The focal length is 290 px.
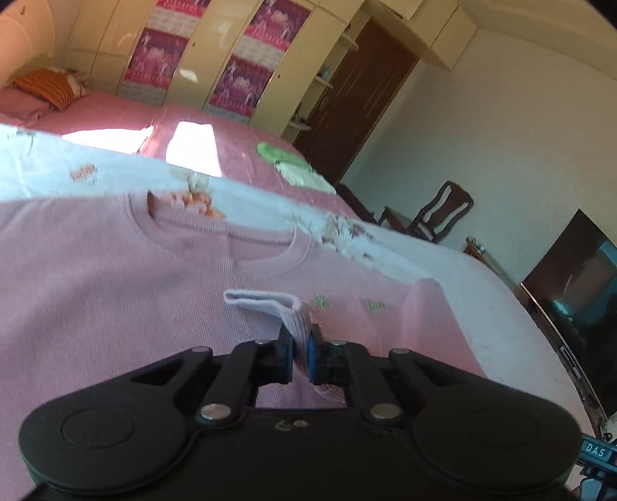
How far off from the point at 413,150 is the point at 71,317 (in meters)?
3.14

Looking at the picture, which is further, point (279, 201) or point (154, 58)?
point (154, 58)

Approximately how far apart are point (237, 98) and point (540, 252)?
8.680ft

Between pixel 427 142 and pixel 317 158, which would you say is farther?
pixel 317 158

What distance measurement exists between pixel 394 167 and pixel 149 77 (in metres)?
2.55

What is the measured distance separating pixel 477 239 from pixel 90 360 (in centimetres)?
251.1

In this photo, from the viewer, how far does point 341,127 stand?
2.99 m

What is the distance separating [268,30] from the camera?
1686mm

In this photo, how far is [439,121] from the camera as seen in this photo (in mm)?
2423

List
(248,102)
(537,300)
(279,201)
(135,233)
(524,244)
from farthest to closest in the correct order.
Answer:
(248,102) > (524,244) > (537,300) > (279,201) > (135,233)

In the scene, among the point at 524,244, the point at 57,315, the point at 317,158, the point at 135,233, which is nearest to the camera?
the point at 57,315

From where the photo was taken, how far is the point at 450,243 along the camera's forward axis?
2.28 m

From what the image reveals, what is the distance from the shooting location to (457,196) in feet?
7.35

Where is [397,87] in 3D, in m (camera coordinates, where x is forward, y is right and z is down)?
(2.799, 1.123, -2.061)

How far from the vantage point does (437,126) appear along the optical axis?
96.11 inches

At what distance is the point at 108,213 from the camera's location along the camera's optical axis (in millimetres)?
202

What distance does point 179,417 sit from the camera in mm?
55

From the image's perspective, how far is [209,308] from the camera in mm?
186

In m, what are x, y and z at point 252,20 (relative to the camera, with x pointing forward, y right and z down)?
(1.580, -0.379, -1.839)

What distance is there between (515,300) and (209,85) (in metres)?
2.35

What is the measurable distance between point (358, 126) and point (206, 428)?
3476 millimetres

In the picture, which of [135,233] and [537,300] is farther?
[537,300]

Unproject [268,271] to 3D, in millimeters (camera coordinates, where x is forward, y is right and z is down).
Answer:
(257, -30, 8)
